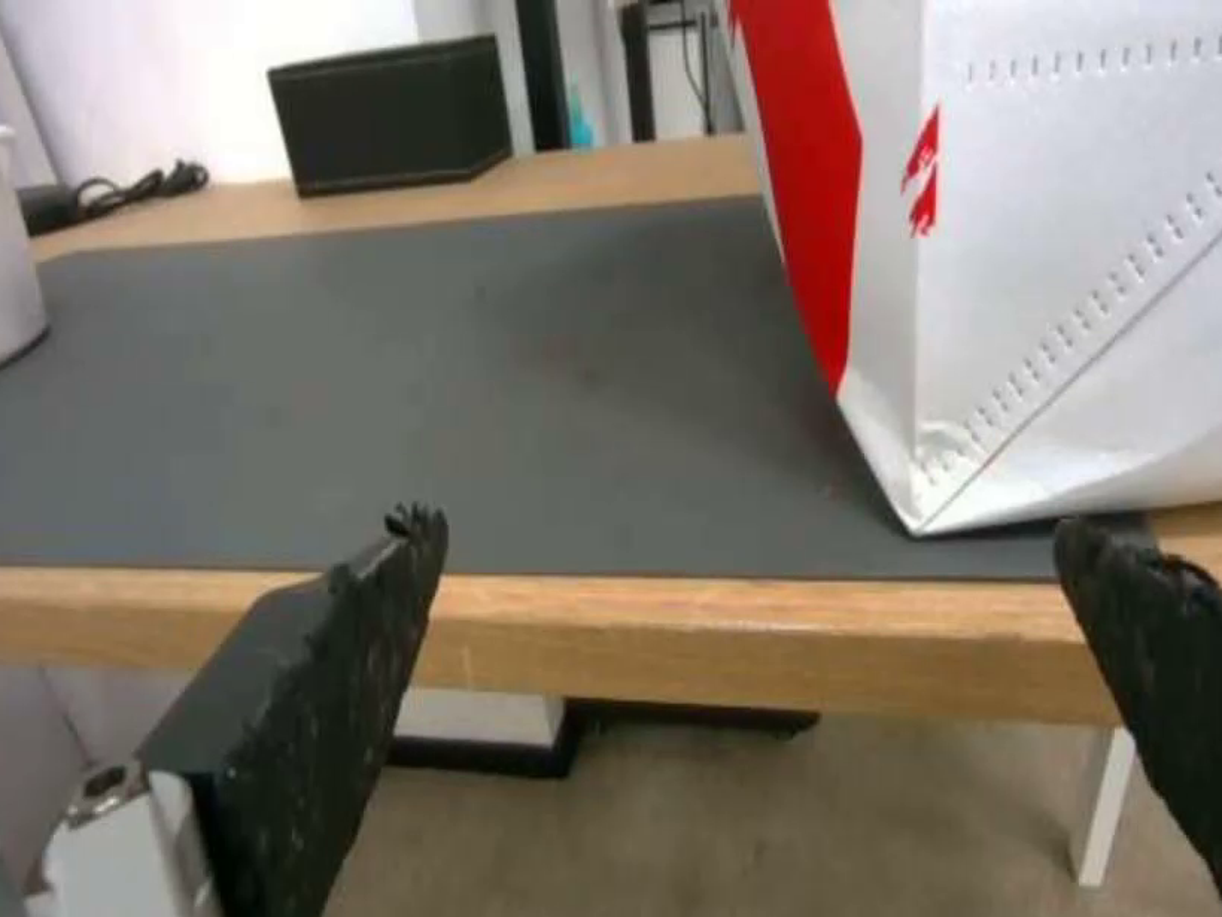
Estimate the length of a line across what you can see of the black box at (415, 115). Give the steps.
Actual span ≈ 22.4 cm
Opposite edges: (283, 134), (503, 104)
Apparent span = √((503 - 283)² + (134 - 104)²) = 222 px
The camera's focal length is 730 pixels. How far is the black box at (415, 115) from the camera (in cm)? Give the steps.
Depth = focal length · actual span / apparent span = 730 · 22.4 / 222 = 73.7 cm
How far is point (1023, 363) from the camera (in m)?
0.207
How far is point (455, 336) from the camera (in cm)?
40.5
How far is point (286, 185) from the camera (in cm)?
85.3
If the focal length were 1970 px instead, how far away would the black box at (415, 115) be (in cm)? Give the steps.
Depth = focal length · actual span / apparent span = 1970 · 22.4 / 222 = 198.8 cm
